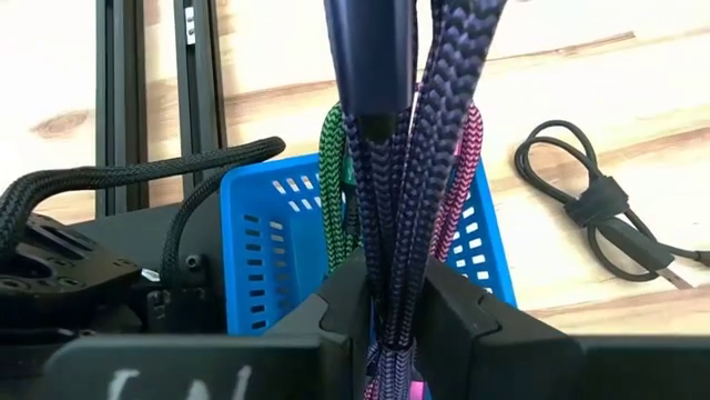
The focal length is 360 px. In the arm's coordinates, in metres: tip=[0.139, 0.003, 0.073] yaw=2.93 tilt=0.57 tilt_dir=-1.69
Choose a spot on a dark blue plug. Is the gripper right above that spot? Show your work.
Dark blue plug: pixel (366, 67)
Where the gripper would land: (391, 266)
Gap right in the image ≈ -0.005 m
Gap up in the image ≈ 0.028 m
Image right, in the arm's axes = (cos(yaw), sin(yaw)) = (cos(2.93), sin(2.93)) = (-0.978, 0.210)
Image up, in the arm's axes = (-sin(yaw), cos(yaw)) = (-0.210, -0.978)
Move = gap right × image right + gap up × image up = -0.005 × (-0.978, 0.210) + 0.028 × (-0.210, -0.978) = (-0.001, -0.028) m
Goal = tip + move = (0.139, 0.003) + (-0.001, -0.028) = (0.138, -0.025) m
Length of the move = √((-0.001)² + (-0.028)²) = 0.028 m
Lined up (within 0.02 m)? 0.028 ≥ 0.02, so no
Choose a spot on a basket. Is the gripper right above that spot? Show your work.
Basket: pixel (267, 245)
Where the gripper would land: (391, 266)
Gap right in the image ≈ -0.064 m
Gap up in the image ≈ 0.015 m
Image right, in the arm's axes = (cos(yaw), sin(yaw)) = (cos(2.93), sin(2.93)) = (-0.978, 0.210)
Image up, in the arm's axes = (-sin(yaw), cos(yaw)) = (-0.210, -0.978)
Move = gap right × image right + gap up × image up = -0.064 × (-0.978, 0.210) + 0.015 × (-0.210, -0.978) = (0.059, -0.028) m
Goal = tip + move = (0.139, 0.003) + (0.059, -0.028) = (0.198, -0.025) m
Length of the move = √(0.059² + (-0.028)²) = 0.065 m
Lined up (within 0.02 m)? 0.065 ≥ 0.02, so no
